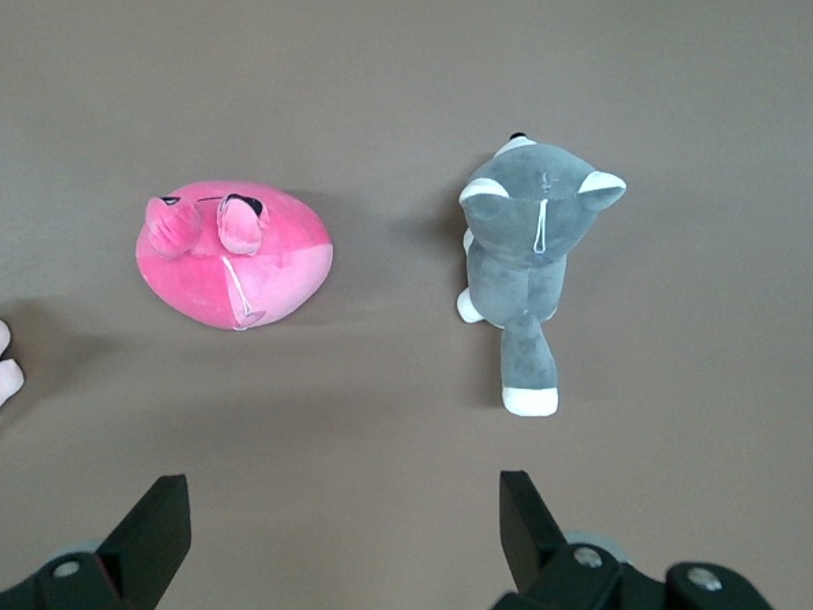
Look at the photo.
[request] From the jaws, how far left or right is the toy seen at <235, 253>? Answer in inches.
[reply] Left: 4.2 in.
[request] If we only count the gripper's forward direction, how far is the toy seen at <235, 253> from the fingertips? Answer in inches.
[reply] About 11.1 in.
